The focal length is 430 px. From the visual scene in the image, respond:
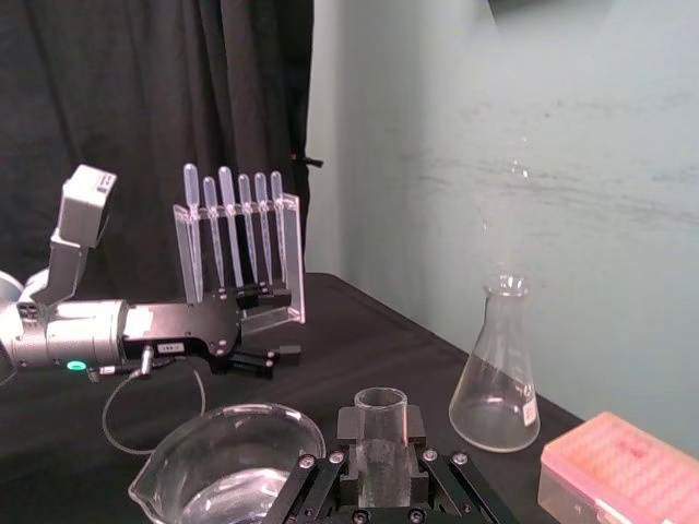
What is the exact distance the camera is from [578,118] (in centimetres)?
66.2

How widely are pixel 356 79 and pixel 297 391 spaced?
3.128 feet

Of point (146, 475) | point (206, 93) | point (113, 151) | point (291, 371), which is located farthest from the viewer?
point (113, 151)

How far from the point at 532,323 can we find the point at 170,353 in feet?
2.152

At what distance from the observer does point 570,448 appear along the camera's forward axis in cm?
32.2

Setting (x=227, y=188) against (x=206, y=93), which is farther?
(x=206, y=93)

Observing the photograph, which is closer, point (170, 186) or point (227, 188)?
point (227, 188)

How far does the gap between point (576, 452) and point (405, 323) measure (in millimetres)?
348

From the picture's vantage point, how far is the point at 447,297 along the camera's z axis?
3.288 ft

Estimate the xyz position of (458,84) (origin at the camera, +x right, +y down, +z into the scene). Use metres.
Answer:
(0.211, -0.372, 0.863)

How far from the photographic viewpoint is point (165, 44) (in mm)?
1017

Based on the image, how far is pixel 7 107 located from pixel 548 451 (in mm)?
1277

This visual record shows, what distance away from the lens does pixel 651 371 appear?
2.060ft

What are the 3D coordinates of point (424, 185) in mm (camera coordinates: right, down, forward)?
(165, -196, 1005)

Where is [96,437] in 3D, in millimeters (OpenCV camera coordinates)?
(-256, 168, 424)

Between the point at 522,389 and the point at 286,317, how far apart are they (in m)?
0.382

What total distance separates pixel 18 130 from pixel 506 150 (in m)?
1.108

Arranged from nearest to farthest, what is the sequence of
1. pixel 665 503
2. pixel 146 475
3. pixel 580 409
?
pixel 146 475
pixel 665 503
pixel 580 409

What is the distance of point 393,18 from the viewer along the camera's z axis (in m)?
1.001

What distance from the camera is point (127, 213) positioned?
1.137 metres

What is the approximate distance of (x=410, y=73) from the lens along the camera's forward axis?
983mm

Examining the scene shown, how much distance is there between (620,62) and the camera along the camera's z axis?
0.598 meters
